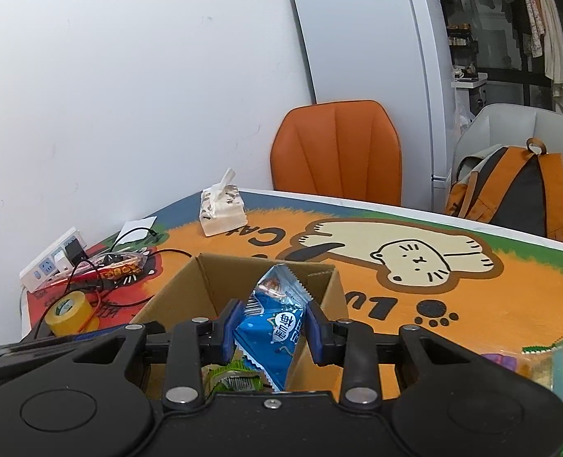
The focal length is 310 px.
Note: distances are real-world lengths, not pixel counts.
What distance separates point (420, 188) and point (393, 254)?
2.557ft

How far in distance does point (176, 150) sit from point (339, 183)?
0.596 metres

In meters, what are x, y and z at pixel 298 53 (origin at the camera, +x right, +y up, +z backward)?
(0.073, 0.721, -1.112)

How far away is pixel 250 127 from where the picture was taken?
1024mm

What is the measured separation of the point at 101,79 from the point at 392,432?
0.865 meters

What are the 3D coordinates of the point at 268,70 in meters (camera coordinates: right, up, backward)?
(-0.044, 0.582, -1.024)

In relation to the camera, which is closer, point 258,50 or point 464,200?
point 464,200

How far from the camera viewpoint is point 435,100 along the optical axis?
89.9 cm

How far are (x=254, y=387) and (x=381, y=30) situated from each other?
1122 millimetres

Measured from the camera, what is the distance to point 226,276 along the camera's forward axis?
0.313 metres

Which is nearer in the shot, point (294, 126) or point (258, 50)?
point (258, 50)

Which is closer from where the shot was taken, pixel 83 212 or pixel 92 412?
pixel 92 412

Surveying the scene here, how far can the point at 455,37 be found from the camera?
211.8 cm

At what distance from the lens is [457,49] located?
219.5 cm

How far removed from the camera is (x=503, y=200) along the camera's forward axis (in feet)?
1.952

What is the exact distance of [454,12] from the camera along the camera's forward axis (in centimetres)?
209.2

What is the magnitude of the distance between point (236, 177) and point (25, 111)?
70.0cm

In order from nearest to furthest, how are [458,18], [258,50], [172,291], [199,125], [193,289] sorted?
1. [172,291]
2. [193,289]
3. [199,125]
4. [258,50]
5. [458,18]

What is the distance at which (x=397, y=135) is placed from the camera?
953mm

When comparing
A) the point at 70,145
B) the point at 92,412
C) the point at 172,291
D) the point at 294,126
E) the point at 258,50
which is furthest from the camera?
the point at 294,126

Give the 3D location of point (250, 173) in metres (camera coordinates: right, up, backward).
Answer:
(-0.108, 0.195, -1.061)

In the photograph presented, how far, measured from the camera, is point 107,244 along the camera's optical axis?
0.671 meters

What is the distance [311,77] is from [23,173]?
1125 millimetres
